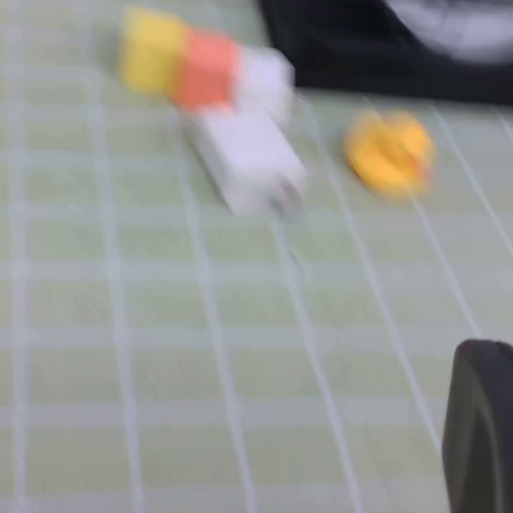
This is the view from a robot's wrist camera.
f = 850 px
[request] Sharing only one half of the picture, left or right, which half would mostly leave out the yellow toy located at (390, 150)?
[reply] Left.
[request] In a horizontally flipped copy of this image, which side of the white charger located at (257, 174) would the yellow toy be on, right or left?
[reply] Left.
